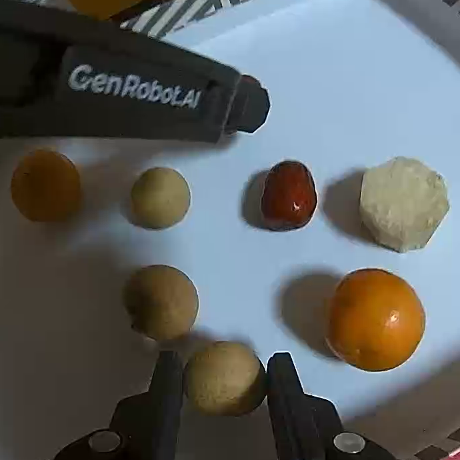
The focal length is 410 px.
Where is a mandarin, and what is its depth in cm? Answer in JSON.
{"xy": [375, 318], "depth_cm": 10.9}
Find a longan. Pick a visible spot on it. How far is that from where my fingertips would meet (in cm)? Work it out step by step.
Where the fingertips would meet: pixel (222, 369), depth: about 12.9 cm
Longan: pixel (225, 378), depth: about 11.2 cm
Ahead = object depth - fingertip depth = 11.2 - 12.9 = -1.7 cm
Right of the fingertips: about 0.1 cm
Down from the fingertips: about -0.2 cm
Distance = sqrt(ahead^2 + right^2 + down^2) = sqrt((-1.7)^2 + 0.1^2 + (-0.2)^2) = 1.7 cm
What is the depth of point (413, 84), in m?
0.168
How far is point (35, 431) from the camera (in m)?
0.153
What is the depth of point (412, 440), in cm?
11.3
